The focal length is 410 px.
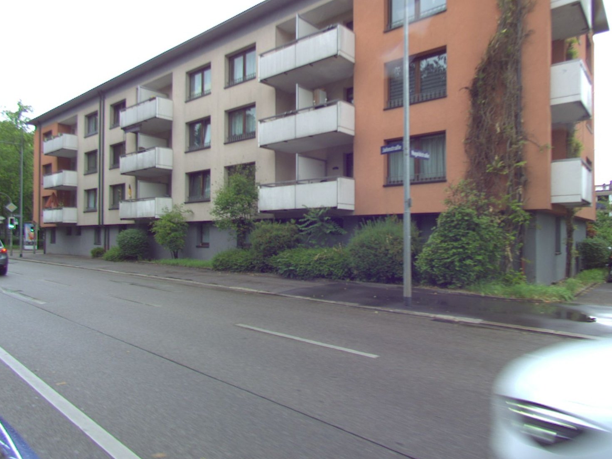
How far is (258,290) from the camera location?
12.7 meters

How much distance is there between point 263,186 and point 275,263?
3665 mm

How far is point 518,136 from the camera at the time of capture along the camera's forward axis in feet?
37.8

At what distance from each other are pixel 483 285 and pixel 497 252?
97 cm

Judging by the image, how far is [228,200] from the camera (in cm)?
1771

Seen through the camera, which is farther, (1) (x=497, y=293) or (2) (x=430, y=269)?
(2) (x=430, y=269)

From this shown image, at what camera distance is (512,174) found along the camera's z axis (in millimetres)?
11734

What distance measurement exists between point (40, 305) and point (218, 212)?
9.36 metres

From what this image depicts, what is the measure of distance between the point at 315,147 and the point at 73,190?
86.2 ft

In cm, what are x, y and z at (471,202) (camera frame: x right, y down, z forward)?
(441, -71, 1077)

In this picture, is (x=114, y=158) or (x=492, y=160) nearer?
(x=492, y=160)

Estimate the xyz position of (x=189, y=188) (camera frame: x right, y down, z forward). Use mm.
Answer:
(-6520, -2218, 23742)

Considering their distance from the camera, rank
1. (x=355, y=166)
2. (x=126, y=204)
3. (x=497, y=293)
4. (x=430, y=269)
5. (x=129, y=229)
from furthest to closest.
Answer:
(x=129, y=229) > (x=126, y=204) > (x=355, y=166) > (x=430, y=269) > (x=497, y=293)

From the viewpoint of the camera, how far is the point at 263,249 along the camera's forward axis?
16.3 metres

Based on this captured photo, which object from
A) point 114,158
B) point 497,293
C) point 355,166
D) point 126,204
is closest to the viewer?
point 497,293

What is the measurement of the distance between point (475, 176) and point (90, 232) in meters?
29.5

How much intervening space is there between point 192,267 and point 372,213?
9887mm

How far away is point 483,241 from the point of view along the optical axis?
35.2 ft

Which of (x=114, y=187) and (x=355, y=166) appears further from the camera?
(x=114, y=187)

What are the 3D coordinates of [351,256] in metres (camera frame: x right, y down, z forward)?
(1.50, 0.86, 13.56)

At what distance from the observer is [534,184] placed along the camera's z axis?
1147 centimetres

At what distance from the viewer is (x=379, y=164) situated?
588 inches

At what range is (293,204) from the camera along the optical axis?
16.5m
